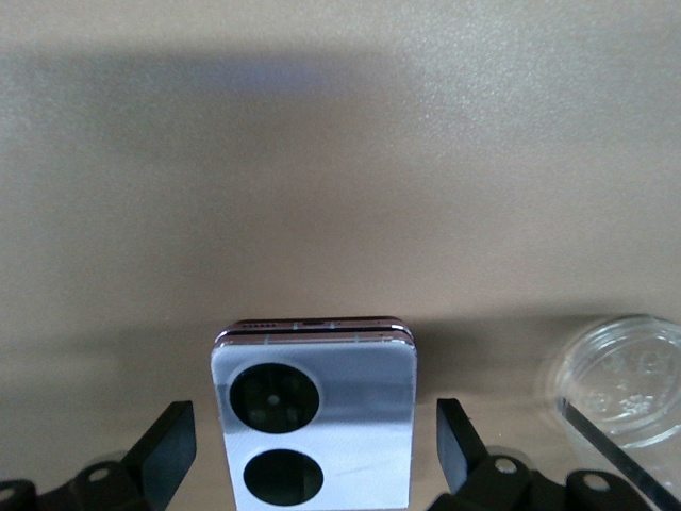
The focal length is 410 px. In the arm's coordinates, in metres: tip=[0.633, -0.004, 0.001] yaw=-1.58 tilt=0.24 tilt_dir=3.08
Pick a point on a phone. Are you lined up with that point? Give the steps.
Phone: pixel (315, 393)
Where the gripper would land: (316, 407)
Gap right in the image ~ 0.001 m
Gap up in the image ~ 0.014 m
Image right, in the arm's axes = (cos(yaw), sin(yaw)) = (cos(-1.58), sin(-1.58)) = (-0.009, -1.000)
Image up, in the arm's axes = (-sin(yaw), cos(yaw)) = (1.000, -0.009)
Move = gap right * image right + gap up * image up = 0.001 * (-0.009, -1.000) + 0.014 * (1.000, -0.009) = (0.014, -0.001) m
New position = tip + move = (0.633, -0.004) + (0.014, -0.001) = (0.647, -0.005) m
Distance to move = sqrt(0.014**2 + (-0.001)**2) = 0.014 m
Lined up (within 0.02 m)? 0.014 < 0.02, so yes
